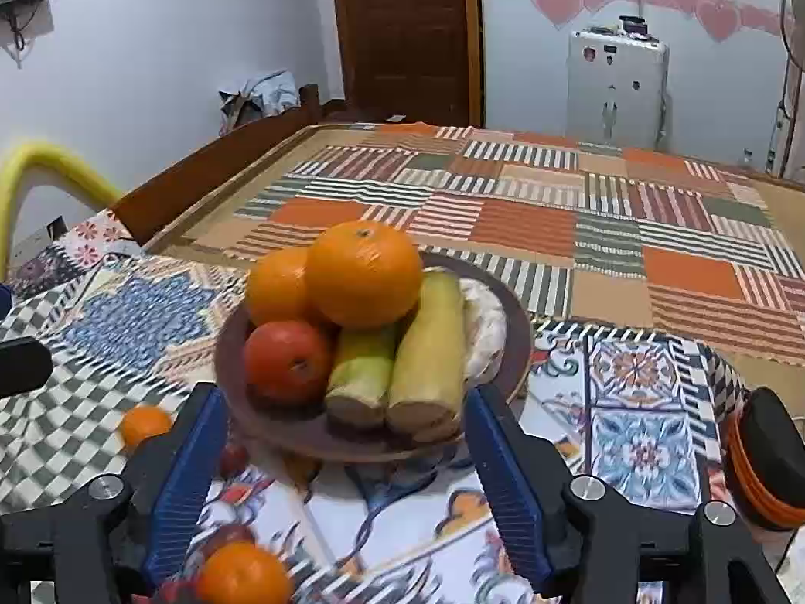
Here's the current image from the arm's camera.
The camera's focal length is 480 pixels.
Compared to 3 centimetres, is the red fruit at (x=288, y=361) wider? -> yes
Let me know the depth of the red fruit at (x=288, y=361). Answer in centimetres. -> That's 24.3 centimetres.
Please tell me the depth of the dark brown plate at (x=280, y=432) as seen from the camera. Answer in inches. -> 9.3 inches.
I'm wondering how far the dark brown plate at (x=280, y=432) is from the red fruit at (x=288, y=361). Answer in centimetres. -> approx 3.7 centimetres
